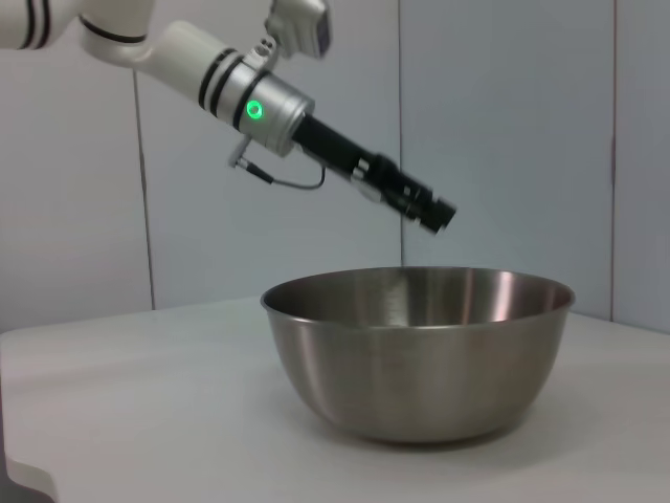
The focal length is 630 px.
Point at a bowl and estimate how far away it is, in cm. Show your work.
Pixel: (417, 355)
Edge pixels: (280, 355), (556, 355)
Size in pixels = 556 - 280 = 276 px
True size: about 17.8 cm
Depth = focal length * true size / size in pixels = 630 * 17.8 / 276 = 40.6 cm
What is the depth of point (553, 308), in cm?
45.7
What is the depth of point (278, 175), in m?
0.909
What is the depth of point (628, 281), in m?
0.687
